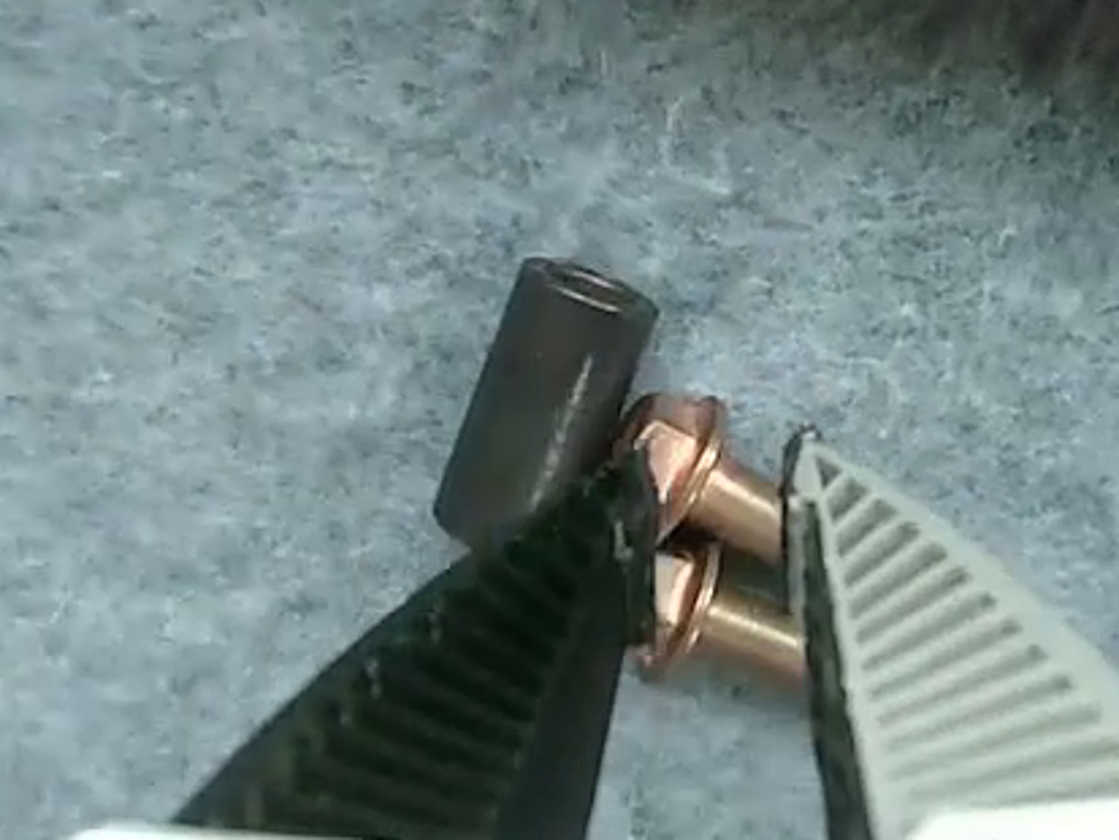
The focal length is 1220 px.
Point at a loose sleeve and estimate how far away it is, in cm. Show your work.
Location: (545, 399)
Endpoints: (474, 385), (611, 438)
Apparent size = sqrt((611 - 474)**2 + (438 - 385)**2) = 147 px
True size ~ 1.8 cm
Distance = focal length * true size / apparent size = 1220 * 1.8 / 147 = 14.9 cm
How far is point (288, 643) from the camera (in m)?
0.165
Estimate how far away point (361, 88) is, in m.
0.152
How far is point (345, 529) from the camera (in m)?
0.162
